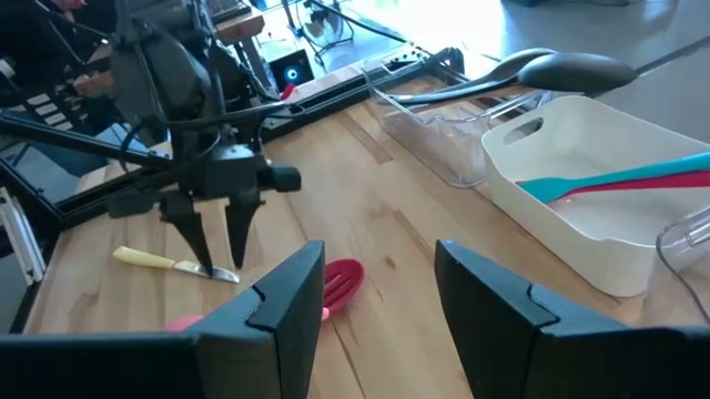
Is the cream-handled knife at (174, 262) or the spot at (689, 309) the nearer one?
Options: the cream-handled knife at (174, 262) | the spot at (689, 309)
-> the spot at (689, 309)
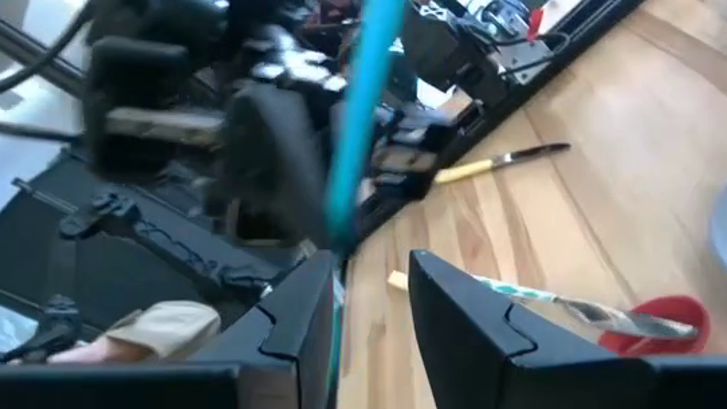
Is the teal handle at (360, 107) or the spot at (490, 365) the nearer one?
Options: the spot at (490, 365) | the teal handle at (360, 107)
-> the spot at (490, 365)
